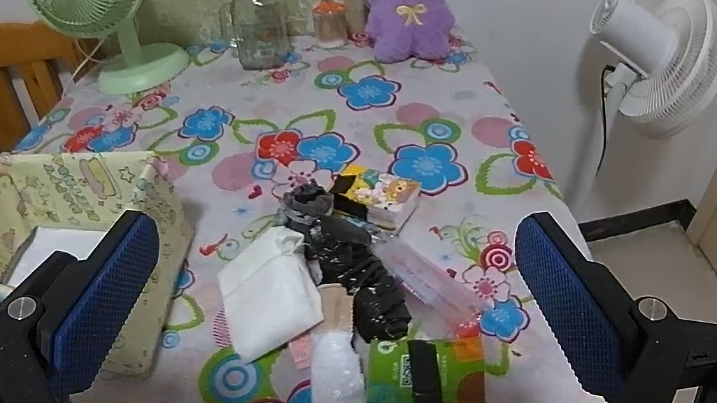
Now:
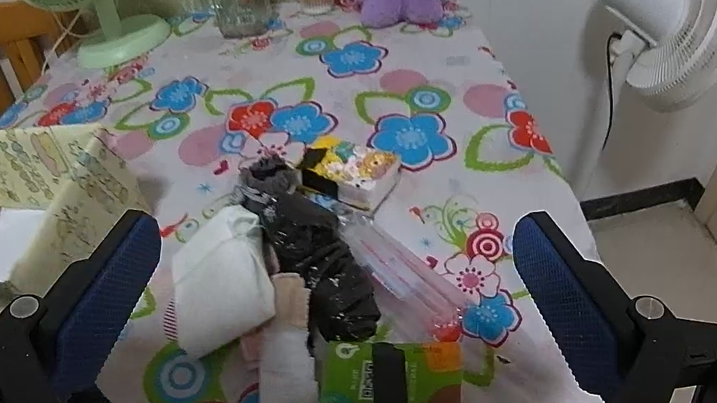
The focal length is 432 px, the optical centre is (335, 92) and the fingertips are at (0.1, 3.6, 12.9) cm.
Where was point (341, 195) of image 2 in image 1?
[370, 217]
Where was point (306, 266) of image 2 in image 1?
[347, 277]
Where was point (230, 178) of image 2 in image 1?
[266, 202]
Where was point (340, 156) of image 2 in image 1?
[367, 182]
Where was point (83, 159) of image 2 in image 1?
[141, 185]
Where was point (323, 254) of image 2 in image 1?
[361, 267]
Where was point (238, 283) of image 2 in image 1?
[287, 293]
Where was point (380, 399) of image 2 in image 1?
[418, 385]
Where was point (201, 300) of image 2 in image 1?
[252, 310]
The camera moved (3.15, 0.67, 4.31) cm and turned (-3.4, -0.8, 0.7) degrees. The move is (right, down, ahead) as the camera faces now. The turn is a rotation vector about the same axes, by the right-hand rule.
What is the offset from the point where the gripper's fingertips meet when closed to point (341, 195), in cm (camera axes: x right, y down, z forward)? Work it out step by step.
Match in image 1: (370, 217)
Lens distortion: small
With the camera's turn undone = (370, 217) rotated by (3.4, 0.8, -0.7) degrees = (377, 189)
Shift in x = 377 - 341 = 36 px
Pixels from centre = 377 - 335 = 42 px
Depth = (focal length * move right - pixels from centre * move ahead) / shift = (432 * 3.15 - 42 * 4.31) / 36 = (1360.8 - 181.02) / 36 = 1179.78 / 36 = 32.8 cm
Right of the camera: about 0.4 cm
Down from the camera: about 8.0 cm
Offset = (right, down, depth) - fingertips = (0.4, 8.0, 32.8) - (0.1, 3.6, 12.9) = (0.3, 4.4, 19.9) cm
Would closing now pinch that exact spot? no
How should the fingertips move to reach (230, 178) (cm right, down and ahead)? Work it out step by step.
Match in image 1: (266, 202)
Lens distortion: small
With the camera's turn undone = (266, 202) rotated by (3.4, 0.8, -0.7) degrees = (274, 176)
Shift in x = 274 - 230 = 44 px
Pixels from centre = 274 - 335 = -61 px
Depth = (focal length * move right - pixels from centre * move ahead) / shift = (432 * 3.15 - (-61) * 4.31) / 44 = (1360.8 - (-262.91)) / 44 = 1623.71 / 44 = 36.9 cm
Right of the camera: about -9.3 cm
Down from the camera: about 7.6 cm
Offset = (right, down, depth) - fingertips = (-9.3, 7.6, 36.9) - (0.1, 3.6, 12.9) = (-9.4, 4.0, 24.0) cm
Would closing now pinch that exact spot? no
